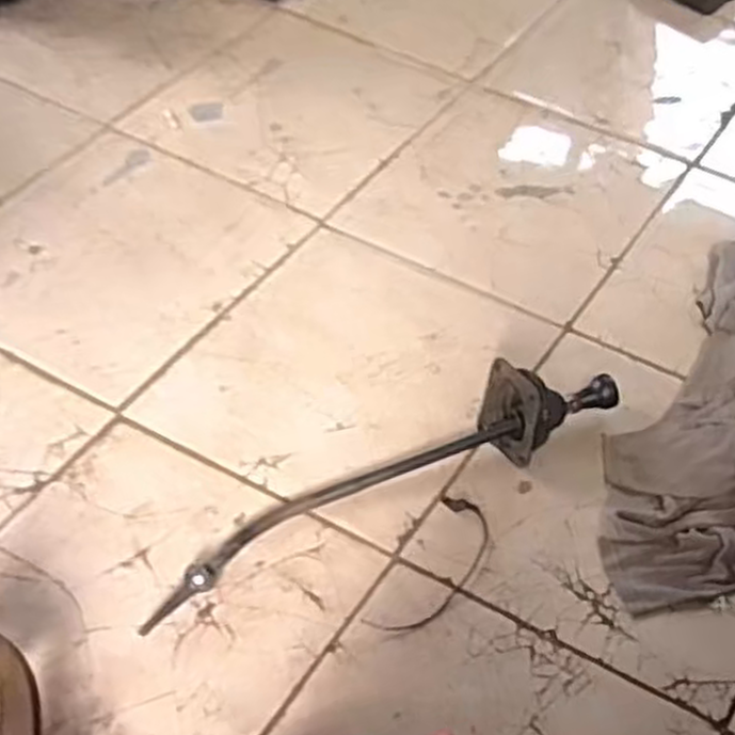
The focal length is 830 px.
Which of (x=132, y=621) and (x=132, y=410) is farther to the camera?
(x=132, y=410)

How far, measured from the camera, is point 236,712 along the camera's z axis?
83.1 cm

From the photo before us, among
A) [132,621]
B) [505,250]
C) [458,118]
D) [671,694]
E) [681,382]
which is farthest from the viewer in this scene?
[458,118]

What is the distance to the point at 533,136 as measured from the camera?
1.382m

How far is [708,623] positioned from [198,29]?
4.173 ft

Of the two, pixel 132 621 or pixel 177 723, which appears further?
pixel 132 621

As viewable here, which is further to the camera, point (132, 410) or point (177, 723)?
point (132, 410)

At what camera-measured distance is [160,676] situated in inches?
34.34

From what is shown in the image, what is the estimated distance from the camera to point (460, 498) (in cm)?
95.5

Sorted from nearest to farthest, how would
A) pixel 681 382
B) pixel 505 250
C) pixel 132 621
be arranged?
pixel 132 621 < pixel 681 382 < pixel 505 250

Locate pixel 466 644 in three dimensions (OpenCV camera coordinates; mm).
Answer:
(99, 288, 836)

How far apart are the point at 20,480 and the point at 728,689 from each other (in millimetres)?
822

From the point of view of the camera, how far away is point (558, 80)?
1.455 metres

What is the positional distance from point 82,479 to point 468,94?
844 mm

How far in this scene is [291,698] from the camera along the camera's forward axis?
832 millimetres

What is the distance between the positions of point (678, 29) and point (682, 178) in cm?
39.2

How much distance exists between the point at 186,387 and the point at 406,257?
1.125 ft

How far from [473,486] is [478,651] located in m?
0.204

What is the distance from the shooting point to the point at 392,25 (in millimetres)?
1559

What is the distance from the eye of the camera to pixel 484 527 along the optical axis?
36.42 inches

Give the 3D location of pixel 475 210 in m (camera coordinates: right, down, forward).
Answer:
(0.164, -0.217, 1.270)

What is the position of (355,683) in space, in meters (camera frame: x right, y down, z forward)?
(-0.014, 0.321, 0.831)

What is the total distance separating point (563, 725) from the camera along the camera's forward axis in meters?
0.759
